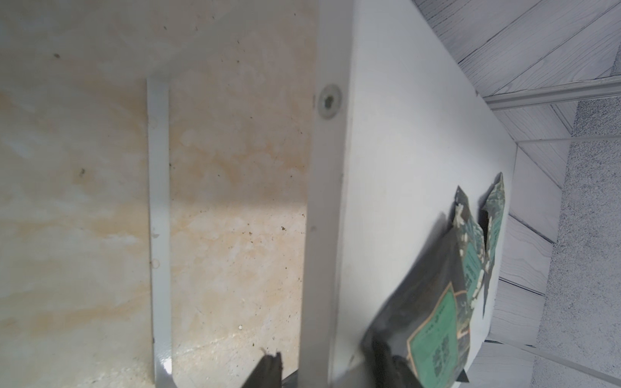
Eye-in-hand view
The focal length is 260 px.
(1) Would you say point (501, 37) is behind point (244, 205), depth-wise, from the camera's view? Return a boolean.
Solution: true
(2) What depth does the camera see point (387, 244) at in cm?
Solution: 8.4 cm
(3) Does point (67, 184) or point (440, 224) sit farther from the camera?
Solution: point (67, 184)
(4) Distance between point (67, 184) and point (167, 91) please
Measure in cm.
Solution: 7.6 cm
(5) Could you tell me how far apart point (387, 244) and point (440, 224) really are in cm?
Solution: 5.2 cm
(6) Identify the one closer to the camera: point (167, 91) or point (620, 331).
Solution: point (167, 91)
